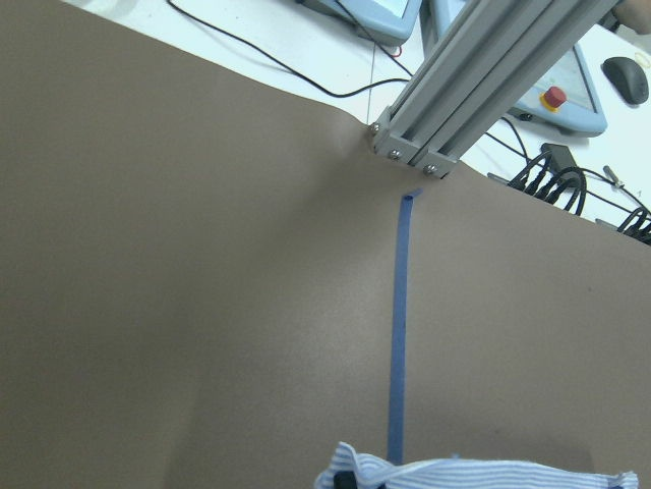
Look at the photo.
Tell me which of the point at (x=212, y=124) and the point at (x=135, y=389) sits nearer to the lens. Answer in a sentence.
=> Comparing the point at (x=212, y=124) with the point at (x=135, y=389), the nearer to the camera is the point at (x=135, y=389).
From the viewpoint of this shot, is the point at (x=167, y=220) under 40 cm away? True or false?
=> True
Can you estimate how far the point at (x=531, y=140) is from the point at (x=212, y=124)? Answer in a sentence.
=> Measured point to point, the point at (x=212, y=124) and the point at (x=531, y=140) are 49.9 cm apart.
